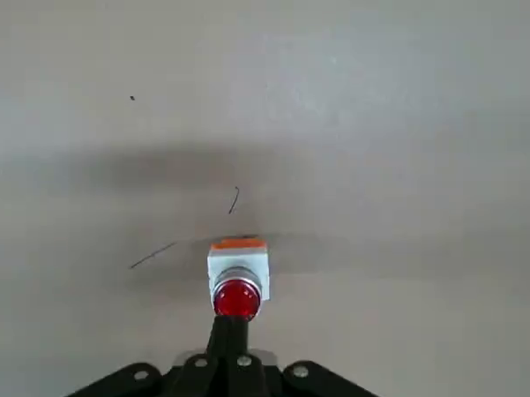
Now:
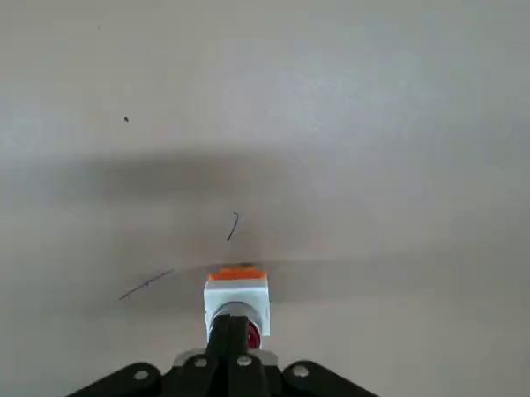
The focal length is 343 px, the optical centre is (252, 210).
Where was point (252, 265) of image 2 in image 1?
[253, 236]
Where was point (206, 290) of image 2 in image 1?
[210, 258]
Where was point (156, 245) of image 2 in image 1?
[162, 217]
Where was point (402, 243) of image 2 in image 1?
[395, 216]
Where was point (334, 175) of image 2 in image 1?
[331, 150]
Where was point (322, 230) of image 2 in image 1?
[319, 203]
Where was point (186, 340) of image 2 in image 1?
[191, 308]
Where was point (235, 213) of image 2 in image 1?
[236, 188]
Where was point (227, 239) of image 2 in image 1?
[229, 212]
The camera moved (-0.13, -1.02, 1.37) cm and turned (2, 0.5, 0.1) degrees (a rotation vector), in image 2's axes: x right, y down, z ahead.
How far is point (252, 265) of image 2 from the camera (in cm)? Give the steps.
Same point in image 1: (253, 236)
Lens distortion: small
With the camera's turn undone = (253, 236) rotated by (-2, -0.5, -0.1) degrees = (250, 248)
Shift in y = 248 − 265 = -17 px
Pixels from centre = 248 − 210 = 38 px
Depth = (focal length × move down − pixels from centre × move ahead) ÷ shift = (343 × (-1.02) − 38 × 1.37) ÷ (-17) = (-349.86 − 52.06) ÷ (-17) = -401.92 ÷ (-17) = 23.6 cm
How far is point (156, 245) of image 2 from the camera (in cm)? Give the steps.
Same point in image 1: (162, 217)
Lens distortion: small
With the camera's turn undone = (162, 217) rotated by (-2, -0.5, -0.1) degrees = (159, 229)
Shift in y = 229 − 245 = -16 px
Pixels from centre = 229 − 210 = 19 px
Depth = (focal length × move down − pixels from centre × move ahead) ÷ shift = (343 × (-1.02) − 19 × 1.37) ÷ (-16) = (-349.86 − 26.03) ÷ (-16) = -375.89 ÷ (-16) = 23.5 cm
